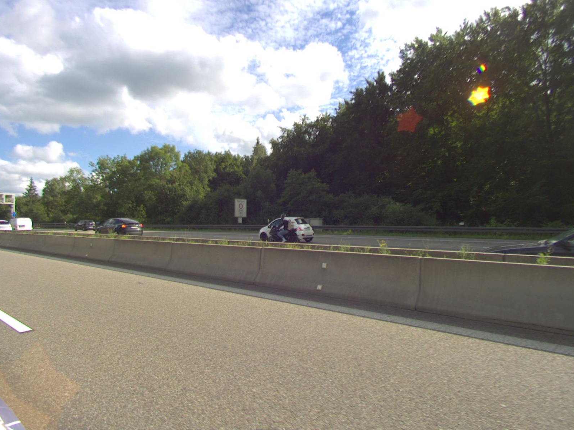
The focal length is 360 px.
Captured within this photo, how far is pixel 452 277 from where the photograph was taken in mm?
5554

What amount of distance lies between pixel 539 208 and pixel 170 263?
3480 cm

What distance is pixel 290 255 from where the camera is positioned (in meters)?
7.51

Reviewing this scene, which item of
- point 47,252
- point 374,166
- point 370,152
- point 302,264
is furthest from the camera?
point 374,166

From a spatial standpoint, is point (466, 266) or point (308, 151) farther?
point (308, 151)

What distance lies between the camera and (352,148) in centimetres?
4417

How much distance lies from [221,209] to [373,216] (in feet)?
71.4

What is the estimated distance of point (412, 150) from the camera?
40864 millimetres

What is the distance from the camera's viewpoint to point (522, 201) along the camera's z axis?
31.3 m

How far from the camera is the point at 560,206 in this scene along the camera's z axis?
114 ft

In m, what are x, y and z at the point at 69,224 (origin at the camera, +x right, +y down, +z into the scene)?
(-40.06, 1.70, 63.80)

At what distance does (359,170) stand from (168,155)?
1271 inches

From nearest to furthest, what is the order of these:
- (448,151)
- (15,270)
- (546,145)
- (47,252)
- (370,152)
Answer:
1. (15,270)
2. (47,252)
3. (546,145)
4. (448,151)
5. (370,152)

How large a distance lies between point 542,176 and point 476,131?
10014 mm

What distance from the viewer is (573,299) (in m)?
4.67

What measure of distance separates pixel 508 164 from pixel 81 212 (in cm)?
7307

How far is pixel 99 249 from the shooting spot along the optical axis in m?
12.8

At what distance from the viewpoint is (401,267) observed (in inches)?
239

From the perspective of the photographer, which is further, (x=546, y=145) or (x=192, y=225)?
(x=192, y=225)

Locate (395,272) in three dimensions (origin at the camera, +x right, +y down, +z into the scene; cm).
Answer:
(179, 93, 605)

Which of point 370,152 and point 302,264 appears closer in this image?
point 302,264

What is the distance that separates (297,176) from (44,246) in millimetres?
27318

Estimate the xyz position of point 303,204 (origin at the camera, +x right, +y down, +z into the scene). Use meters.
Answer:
(1.83, -1.11, 40.38)
